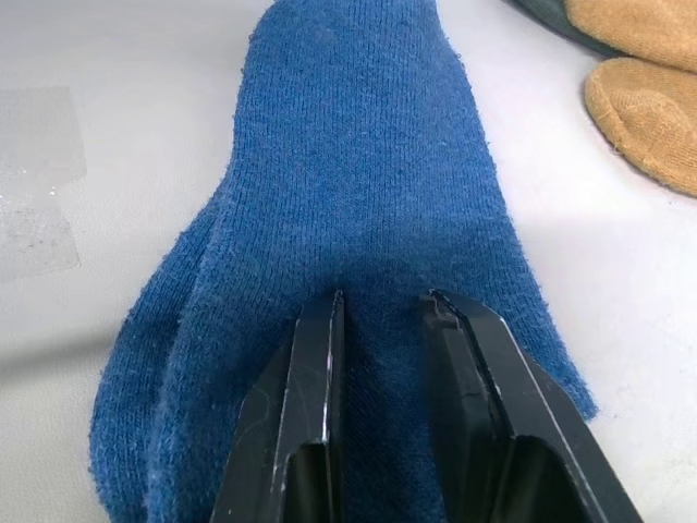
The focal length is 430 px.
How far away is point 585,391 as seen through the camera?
0.10m

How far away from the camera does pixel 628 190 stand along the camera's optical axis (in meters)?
0.15

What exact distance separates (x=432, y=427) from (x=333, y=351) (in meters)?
0.03

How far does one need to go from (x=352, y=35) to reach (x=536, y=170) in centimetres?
7.4

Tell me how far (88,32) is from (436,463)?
155mm

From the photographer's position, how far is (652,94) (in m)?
0.16

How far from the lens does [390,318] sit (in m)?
0.10

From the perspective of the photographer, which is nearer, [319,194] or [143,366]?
[143,366]

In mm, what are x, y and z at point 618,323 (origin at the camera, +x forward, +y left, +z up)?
(118, -77, -17)

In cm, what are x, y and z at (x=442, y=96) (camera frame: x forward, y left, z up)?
(12.7, -3.0, 4.9)

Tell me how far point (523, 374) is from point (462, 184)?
63 millimetres

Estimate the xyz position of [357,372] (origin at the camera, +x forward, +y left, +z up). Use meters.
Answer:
(0.090, -0.003, -0.023)

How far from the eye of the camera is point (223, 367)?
0.08 metres

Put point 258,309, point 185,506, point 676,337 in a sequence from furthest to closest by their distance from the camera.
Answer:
point 676,337 > point 258,309 > point 185,506

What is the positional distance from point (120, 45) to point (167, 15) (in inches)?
0.81

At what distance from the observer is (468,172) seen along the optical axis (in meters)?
0.12

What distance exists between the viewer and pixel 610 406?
10.5 centimetres

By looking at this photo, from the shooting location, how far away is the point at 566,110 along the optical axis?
0.16 metres

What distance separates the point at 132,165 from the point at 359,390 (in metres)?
0.08

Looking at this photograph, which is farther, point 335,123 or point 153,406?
point 335,123

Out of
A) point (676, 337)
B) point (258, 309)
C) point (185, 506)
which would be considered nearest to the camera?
point (185, 506)

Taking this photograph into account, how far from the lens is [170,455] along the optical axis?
2.75 inches
